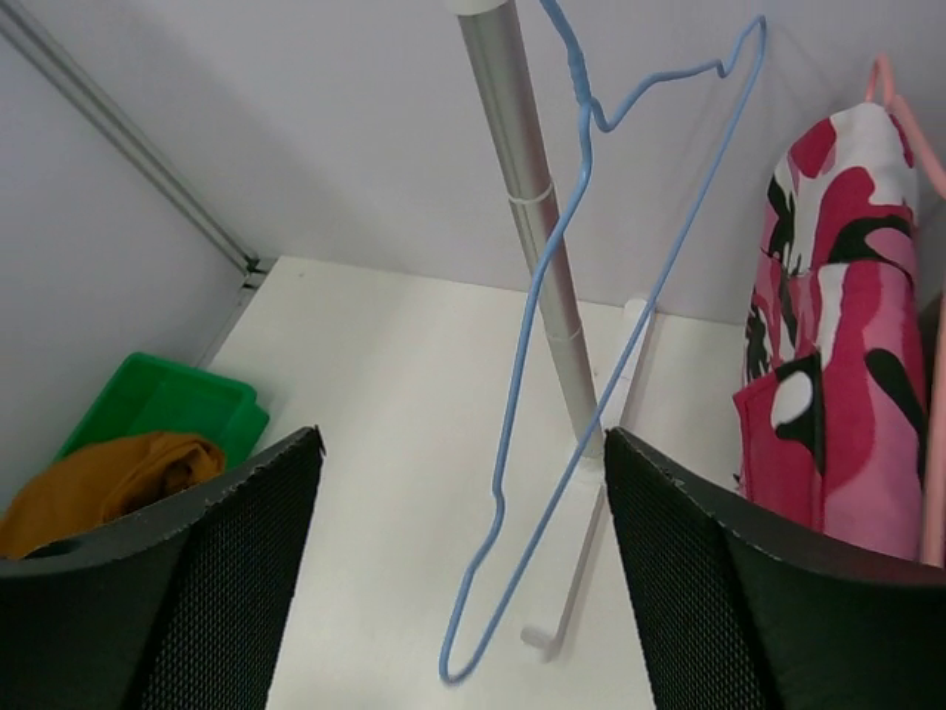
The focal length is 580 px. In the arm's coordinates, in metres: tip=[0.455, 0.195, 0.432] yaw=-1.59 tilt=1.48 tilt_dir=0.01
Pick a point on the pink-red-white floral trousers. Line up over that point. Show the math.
Pink-red-white floral trousers: at (835, 342)
Where the gripper would land: (615, 657)
Gap right in the image ≈ 0.141 m
Gap up in the image ≈ 0.090 m
Image right, in the arm's axes = (cos(yaw), sin(yaw)) = (cos(-1.59), sin(-1.59)) = (-0.019, -1.000)
Image up, in the arm's axes = (-sin(yaw), cos(yaw)) = (1.000, -0.019)
Move = gap right * image right + gap up * image up = 0.141 * (-0.019, -1.000) + 0.090 * (1.000, -0.019) = (0.087, -0.143) m
Target = tip + move = (0.455, 0.195) + (0.087, -0.143) = (0.542, 0.052) m
Distance to move = sqrt(0.087^2 + (-0.143)^2) = 0.167 m
Lined up before the move (within 0.02 m)? 0.167 >= 0.02, so no
